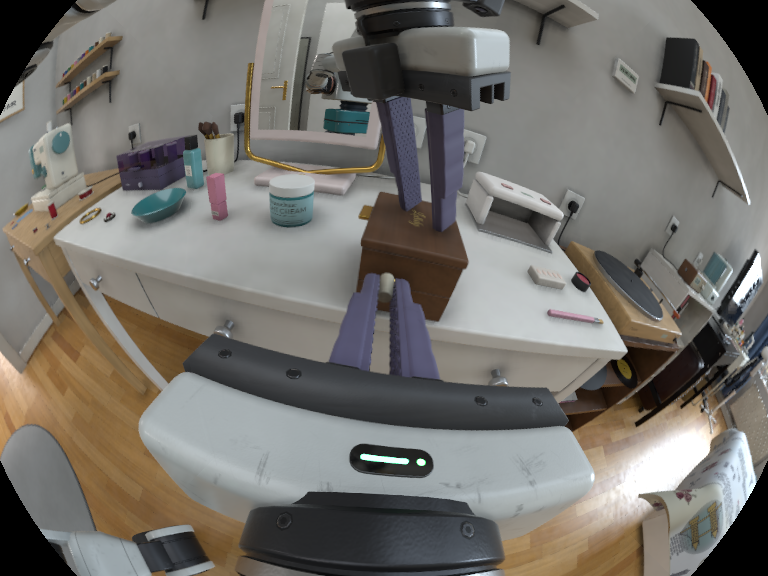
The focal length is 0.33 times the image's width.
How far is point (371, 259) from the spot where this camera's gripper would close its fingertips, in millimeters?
30

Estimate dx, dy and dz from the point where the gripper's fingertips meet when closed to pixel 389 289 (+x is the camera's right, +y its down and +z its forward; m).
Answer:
(0.003, 0.000, -0.016)

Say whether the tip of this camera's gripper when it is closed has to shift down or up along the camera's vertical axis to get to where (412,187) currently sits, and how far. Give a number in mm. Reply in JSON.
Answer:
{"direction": "up", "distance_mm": 102}

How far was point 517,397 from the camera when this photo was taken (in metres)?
0.07

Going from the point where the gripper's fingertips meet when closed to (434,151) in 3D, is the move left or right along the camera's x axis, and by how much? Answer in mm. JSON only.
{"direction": "right", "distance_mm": 36}

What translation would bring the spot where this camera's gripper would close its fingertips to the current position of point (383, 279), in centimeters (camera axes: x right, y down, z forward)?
(-0.1, -0.8, -0.8)

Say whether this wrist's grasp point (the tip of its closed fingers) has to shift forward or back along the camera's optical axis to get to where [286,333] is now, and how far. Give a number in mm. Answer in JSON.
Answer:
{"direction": "forward", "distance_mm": 94}

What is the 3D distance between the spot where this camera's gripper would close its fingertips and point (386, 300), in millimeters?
16

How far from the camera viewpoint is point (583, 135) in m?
0.48

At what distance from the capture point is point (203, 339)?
95.6cm

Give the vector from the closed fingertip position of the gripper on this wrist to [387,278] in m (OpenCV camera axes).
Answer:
(0.002, -0.009, -0.007)

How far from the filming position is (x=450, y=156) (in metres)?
0.16

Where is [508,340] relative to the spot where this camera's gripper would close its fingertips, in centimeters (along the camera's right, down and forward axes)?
(14.2, 5.9, 5.4)

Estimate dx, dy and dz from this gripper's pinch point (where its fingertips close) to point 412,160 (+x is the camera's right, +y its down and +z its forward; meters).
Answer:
(0.026, -0.121, 0.008)

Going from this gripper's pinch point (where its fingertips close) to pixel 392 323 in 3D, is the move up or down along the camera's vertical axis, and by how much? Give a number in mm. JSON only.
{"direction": "down", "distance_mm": 22}

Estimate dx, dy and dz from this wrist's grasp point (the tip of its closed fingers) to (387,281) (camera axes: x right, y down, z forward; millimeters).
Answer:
(2, -7, -10)

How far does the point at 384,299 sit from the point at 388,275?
2.2 centimetres

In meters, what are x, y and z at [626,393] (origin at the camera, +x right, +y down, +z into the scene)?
(0.948, 0.412, 0.603)
